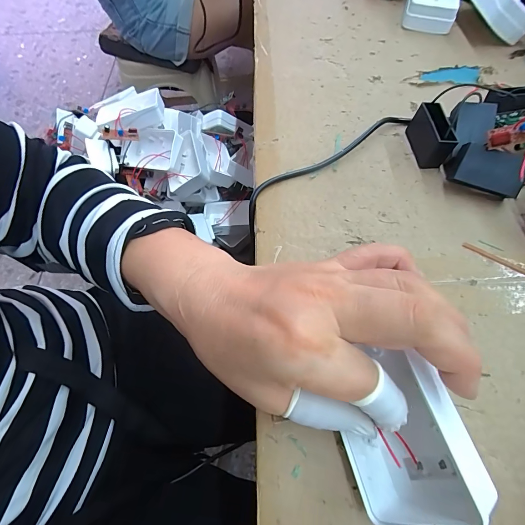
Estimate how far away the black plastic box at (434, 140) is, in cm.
26.6
